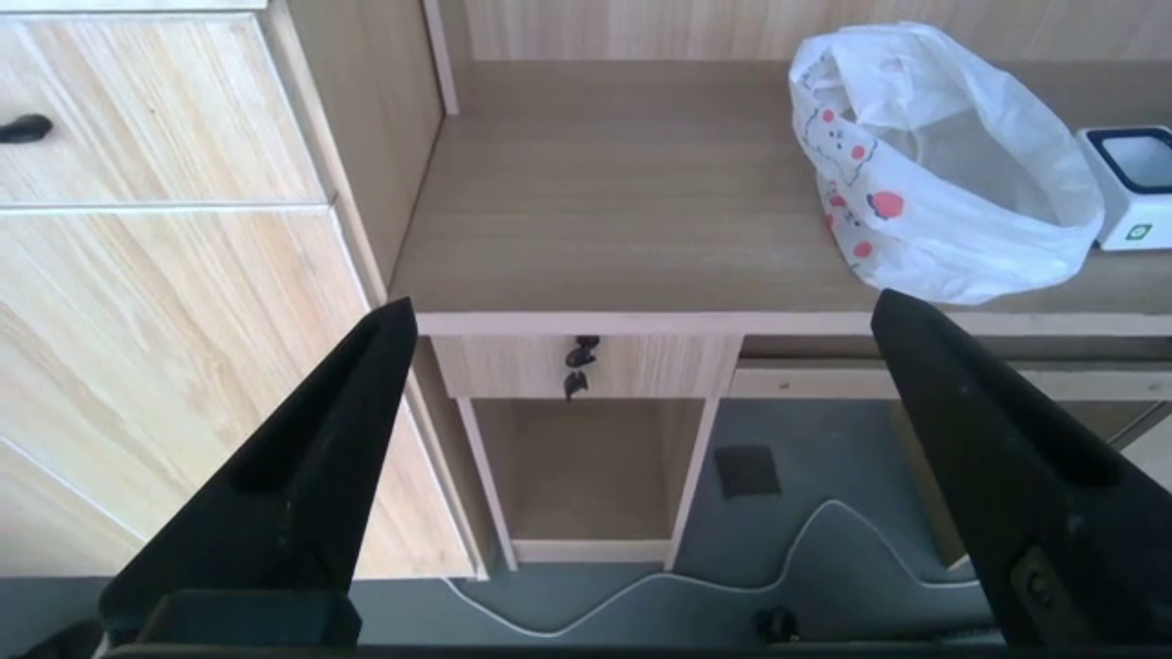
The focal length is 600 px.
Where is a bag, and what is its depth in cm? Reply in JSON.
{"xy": [962, 198], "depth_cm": 47.3}
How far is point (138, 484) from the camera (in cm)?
72.3
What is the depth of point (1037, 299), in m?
0.524
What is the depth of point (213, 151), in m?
0.391
